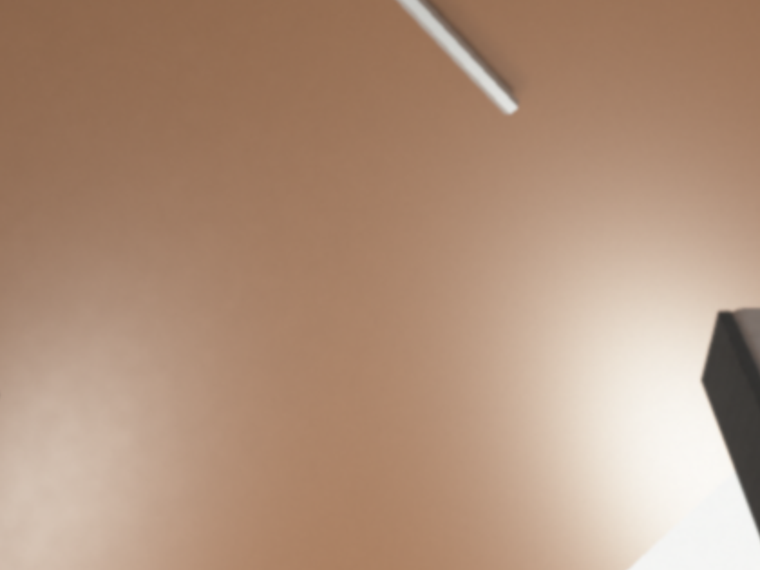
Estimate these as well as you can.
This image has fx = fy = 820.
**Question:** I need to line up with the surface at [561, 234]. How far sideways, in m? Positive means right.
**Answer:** 0.045

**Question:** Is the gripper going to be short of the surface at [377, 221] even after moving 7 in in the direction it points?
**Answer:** nope

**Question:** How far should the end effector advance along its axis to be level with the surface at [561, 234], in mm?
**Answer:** 83

